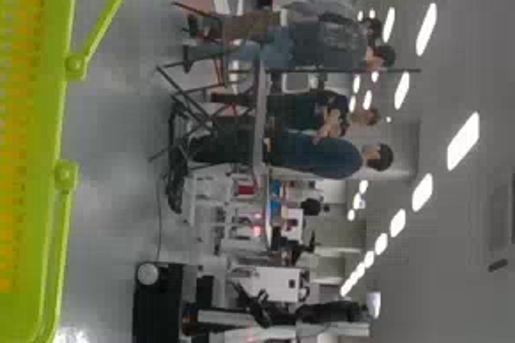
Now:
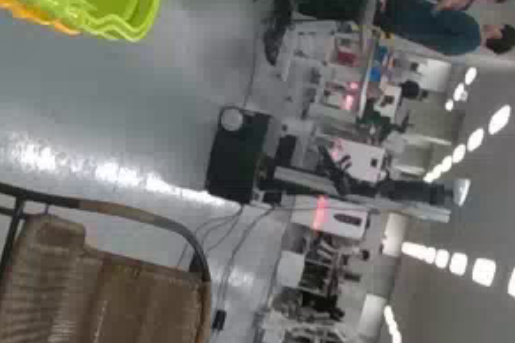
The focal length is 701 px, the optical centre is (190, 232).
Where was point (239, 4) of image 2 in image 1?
[137, 165]
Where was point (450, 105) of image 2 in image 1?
[352, 214]
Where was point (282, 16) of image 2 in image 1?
[178, 169]
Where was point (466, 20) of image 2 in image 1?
[345, 145]
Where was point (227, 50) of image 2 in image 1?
[132, 208]
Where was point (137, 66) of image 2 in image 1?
hidden
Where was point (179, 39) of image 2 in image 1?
[85, 212]
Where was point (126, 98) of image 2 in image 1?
hidden
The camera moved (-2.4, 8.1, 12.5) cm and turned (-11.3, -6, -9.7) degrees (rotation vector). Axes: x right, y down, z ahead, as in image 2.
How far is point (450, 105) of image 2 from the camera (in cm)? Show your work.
In image 1: (352, 214)
Lens distortion: small
With the camera's turn undone = (352, 214) rotated by (11.3, 6, 9.7) degrees = (449, 107)
Parallax in y = 107 - 105 = 2 px, too small to triangulate
Depth ≈ 1050.4 cm
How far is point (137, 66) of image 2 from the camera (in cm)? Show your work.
In image 1: hidden, so can't triangulate
Depth ≈ 292.9 cm
